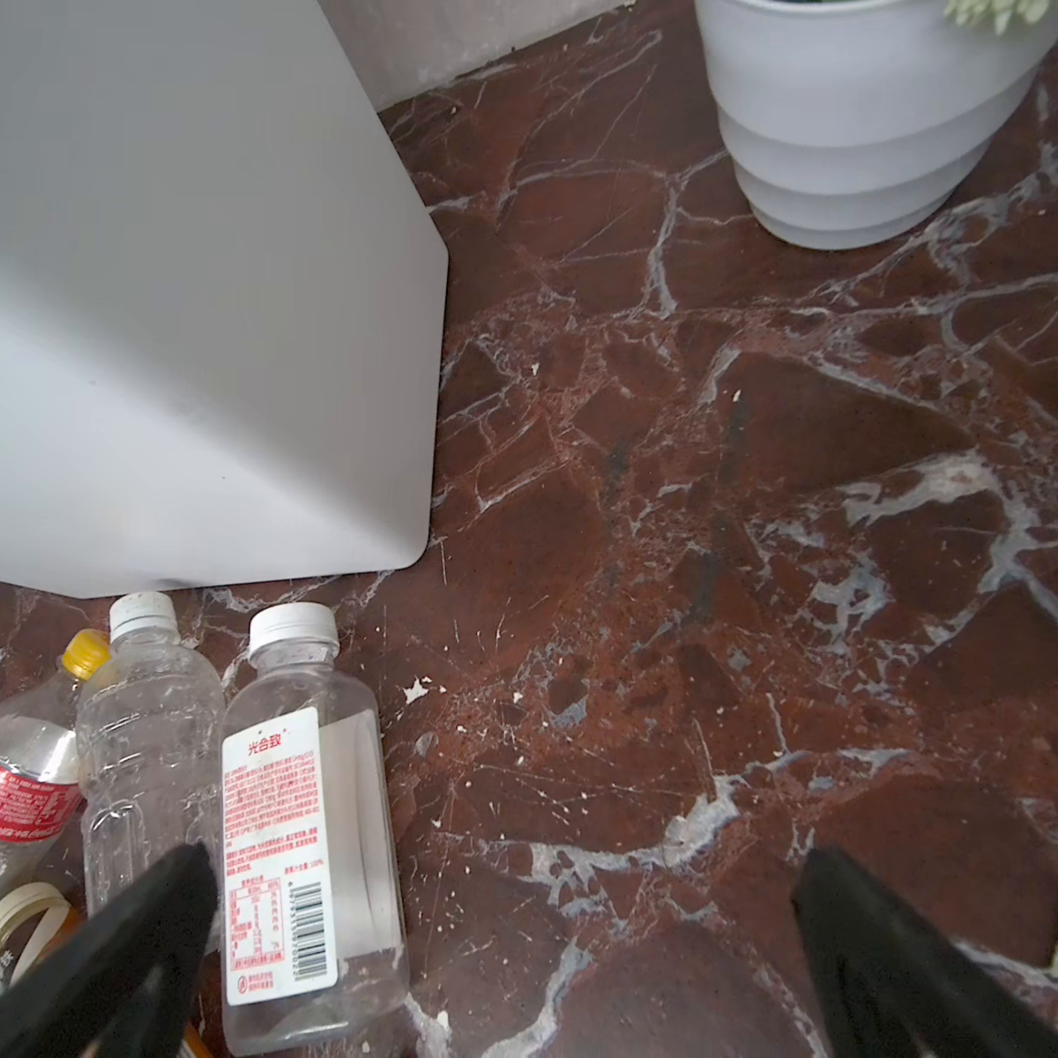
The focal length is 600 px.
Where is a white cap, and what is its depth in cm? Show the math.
Pixel: (299, 619)
Endpoints: (249, 632), (334, 622)
Span in pixels = sqrt((334 - 249)^2 + (632 - 622)^2) = 86 px
Actual span: about 3.8 cm
Distance from the camera = focal length * actual span / span in pixels = 600 * 3.8 / 86 = 26.5 cm
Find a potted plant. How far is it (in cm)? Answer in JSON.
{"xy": [863, 93], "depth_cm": 19.0}
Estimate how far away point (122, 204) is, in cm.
15.6
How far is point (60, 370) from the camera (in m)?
0.150
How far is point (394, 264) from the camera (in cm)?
29.3
